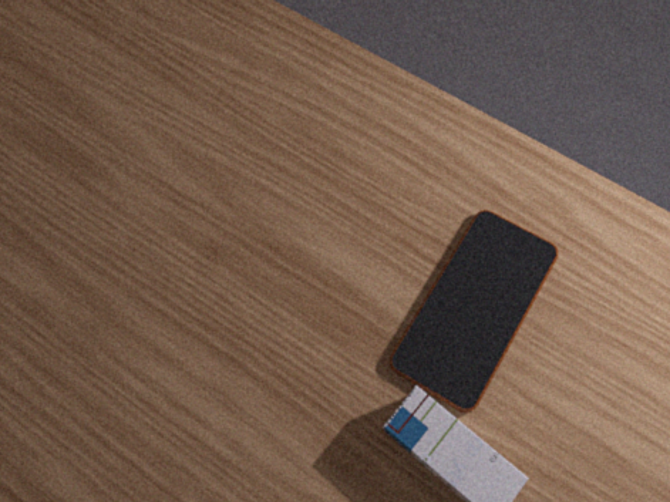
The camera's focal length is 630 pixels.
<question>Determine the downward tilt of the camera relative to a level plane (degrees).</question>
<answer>68</answer>
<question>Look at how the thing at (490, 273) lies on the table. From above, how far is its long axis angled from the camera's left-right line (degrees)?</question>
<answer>57</answer>
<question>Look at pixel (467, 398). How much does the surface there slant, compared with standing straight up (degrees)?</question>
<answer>89</answer>
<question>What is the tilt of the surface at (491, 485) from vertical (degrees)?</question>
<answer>90</answer>
